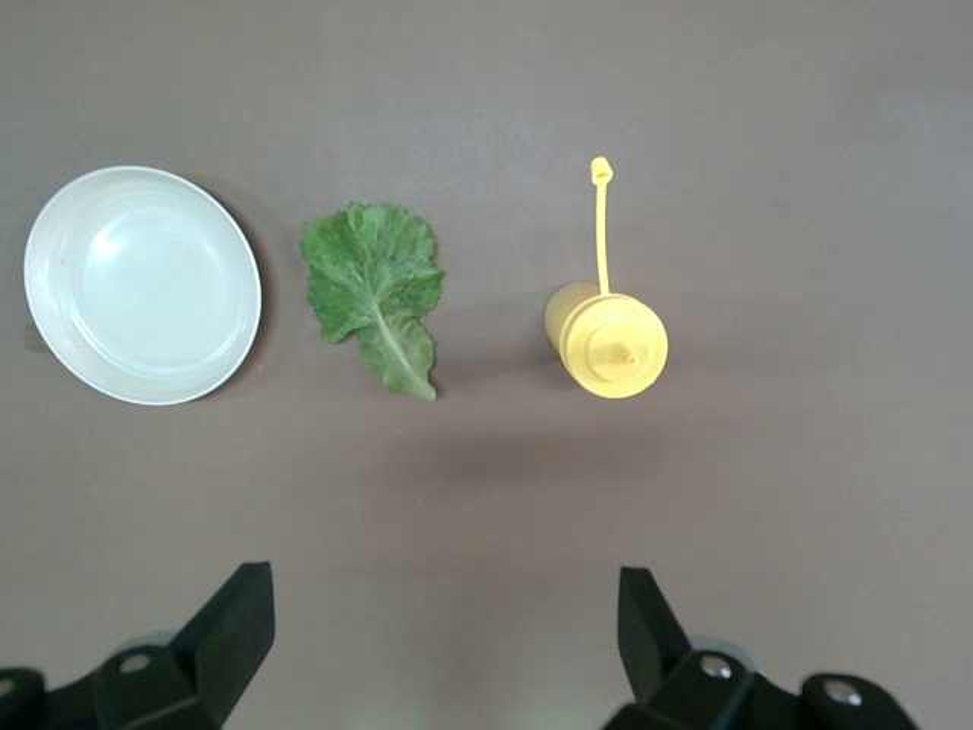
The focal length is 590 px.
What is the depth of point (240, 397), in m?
0.533
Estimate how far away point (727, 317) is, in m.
0.514
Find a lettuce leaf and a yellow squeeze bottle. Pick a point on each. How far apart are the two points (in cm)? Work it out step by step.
Lettuce leaf: pixel (376, 294), depth ≈ 49.6 cm
Yellow squeeze bottle: pixel (608, 342), depth ≈ 34.4 cm
Gap across the image ≈ 17.2 cm
Depth gap = 49.6 - 34.4 = 15.2 cm
Total distance = √(gap across the image² + depth gap²) = √(17.2² + 15.2²) = 23.0 cm
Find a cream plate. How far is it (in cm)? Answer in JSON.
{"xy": [142, 283], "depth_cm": 50.9}
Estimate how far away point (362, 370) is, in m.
0.527
